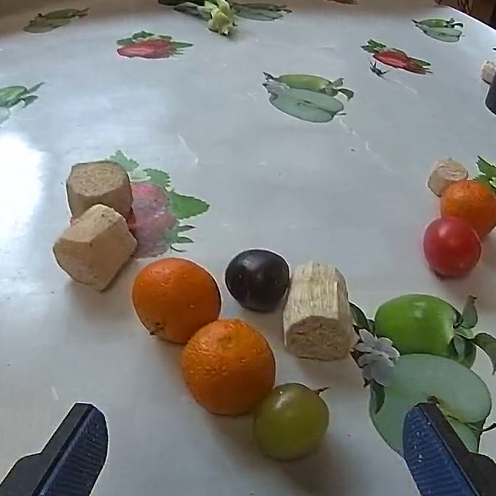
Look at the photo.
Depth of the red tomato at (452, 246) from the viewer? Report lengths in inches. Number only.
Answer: 9
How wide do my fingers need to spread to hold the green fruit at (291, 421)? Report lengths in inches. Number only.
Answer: 1
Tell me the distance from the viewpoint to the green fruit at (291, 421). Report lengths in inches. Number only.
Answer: 6
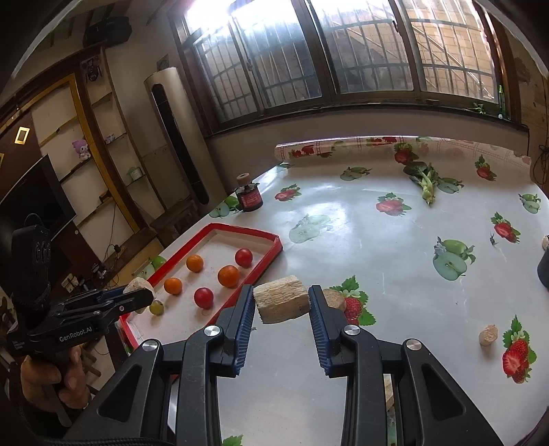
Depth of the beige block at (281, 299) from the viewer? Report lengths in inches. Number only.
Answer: 4
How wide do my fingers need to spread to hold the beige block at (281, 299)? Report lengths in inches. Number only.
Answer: 1
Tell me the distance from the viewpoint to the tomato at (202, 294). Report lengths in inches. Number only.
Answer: 12
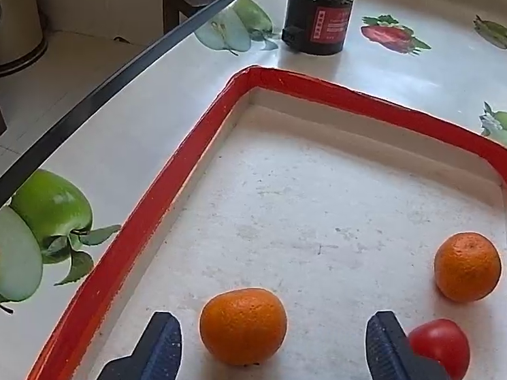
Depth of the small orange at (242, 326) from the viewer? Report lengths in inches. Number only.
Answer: 6
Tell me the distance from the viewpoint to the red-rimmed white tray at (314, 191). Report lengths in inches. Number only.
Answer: 10
